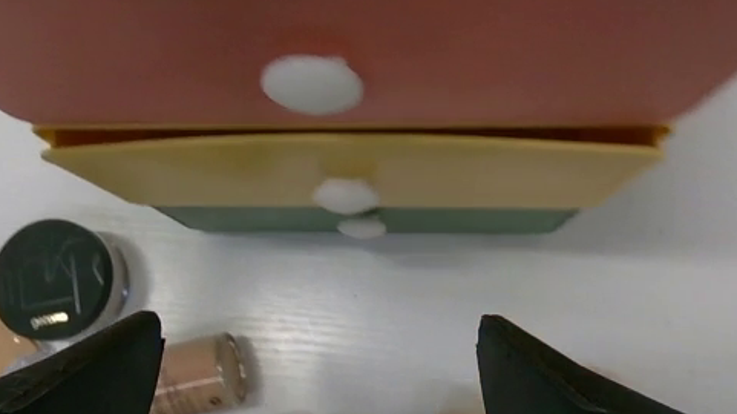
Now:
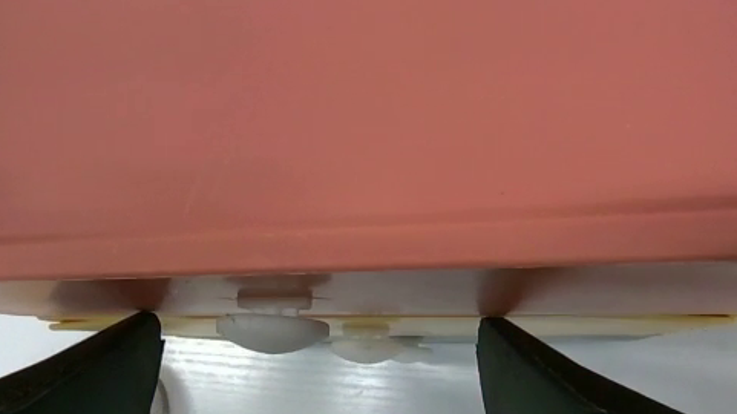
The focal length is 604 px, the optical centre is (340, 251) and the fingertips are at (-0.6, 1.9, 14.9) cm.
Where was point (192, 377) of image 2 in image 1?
[148, 242]
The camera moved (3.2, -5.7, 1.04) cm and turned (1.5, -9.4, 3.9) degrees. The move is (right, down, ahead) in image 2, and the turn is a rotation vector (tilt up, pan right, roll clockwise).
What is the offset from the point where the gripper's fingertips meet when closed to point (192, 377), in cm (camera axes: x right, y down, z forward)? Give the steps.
Match in image 1: (148, 242)
Lens distortion: small
With the camera's turn undone = (148, 242) rotated by (-1.5, 9.4, -3.9) degrees = (253, 267)
Shift in y = 267 - 377 = -110 px
Pixels from centre = 267 - 251 = 16 px
Depth = (focal length × move down - pixels from centre × move ahead) / shift = (604 × (-5.7) - 16 × 1.04) / (-110) = (-3442.8 - 16.64) / (-110) = -3459.44 / (-110) = 31.4 cm
Right of the camera = (x - centre x) × depth / focal length = (192 - 340) × 31.4 / 604 = -7.7 cm
Down from the camera = (y - centre y) × depth / focal length = (377 - 251) × 31.4 / 604 = 6.6 cm
From the fingertips = (right, down, depth) - fingertips = (-7.7, 6.6, 31.4) - (-0.6, 1.9, 14.9) = (-7.1, 4.7, 16.5) cm
If I closed now, would that point be between the fingertips? no
